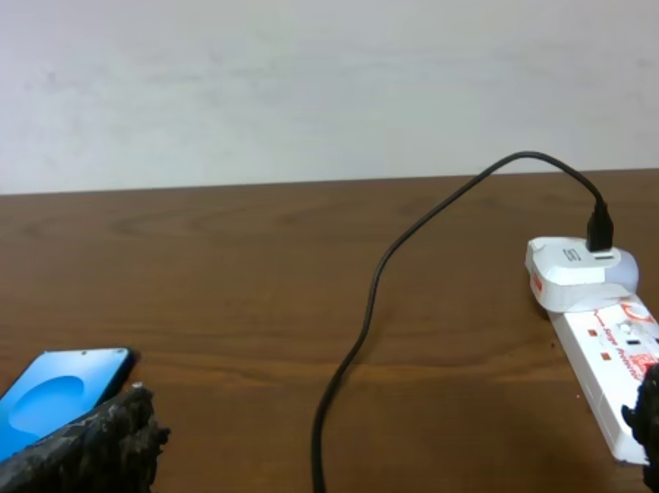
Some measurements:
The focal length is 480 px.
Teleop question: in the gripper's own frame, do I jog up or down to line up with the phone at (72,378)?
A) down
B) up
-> A
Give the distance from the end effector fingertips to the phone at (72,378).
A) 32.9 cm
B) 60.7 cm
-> A
